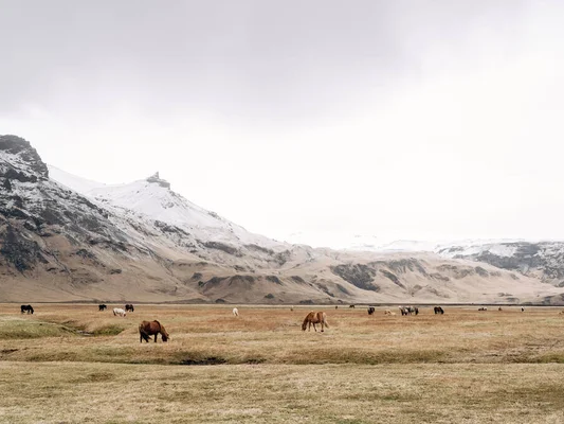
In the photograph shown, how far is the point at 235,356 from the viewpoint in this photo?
39.2 m

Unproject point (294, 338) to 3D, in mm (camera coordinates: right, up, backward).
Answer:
(1211, -12095, -47971)

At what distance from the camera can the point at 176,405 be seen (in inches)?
933

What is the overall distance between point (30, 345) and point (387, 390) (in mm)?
33965

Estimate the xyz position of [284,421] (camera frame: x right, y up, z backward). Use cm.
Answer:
(9, -853, -2048)

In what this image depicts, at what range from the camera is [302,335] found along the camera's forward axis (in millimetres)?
50787

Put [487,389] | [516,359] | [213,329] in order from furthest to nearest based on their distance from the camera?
[213,329]
[516,359]
[487,389]

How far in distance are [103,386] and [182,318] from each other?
4668cm

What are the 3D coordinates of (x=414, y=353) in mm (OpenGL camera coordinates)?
(10020, -10720, -38112)

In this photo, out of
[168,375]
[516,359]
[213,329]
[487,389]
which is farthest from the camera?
[213,329]

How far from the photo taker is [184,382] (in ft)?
96.1

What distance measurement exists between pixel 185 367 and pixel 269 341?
37.1 feet

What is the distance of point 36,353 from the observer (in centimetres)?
4042

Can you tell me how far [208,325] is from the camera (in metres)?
61.8

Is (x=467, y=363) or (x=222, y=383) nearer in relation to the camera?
(x=222, y=383)

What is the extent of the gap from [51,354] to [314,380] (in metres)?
23.2

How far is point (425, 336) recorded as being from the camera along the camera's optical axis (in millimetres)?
48444

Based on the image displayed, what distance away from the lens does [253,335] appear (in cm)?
5079

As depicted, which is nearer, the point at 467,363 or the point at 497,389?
the point at 497,389

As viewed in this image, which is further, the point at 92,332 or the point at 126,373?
the point at 92,332

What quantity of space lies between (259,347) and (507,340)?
22042 mm

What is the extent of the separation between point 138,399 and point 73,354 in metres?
18.1

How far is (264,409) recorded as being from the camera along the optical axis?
2259cm
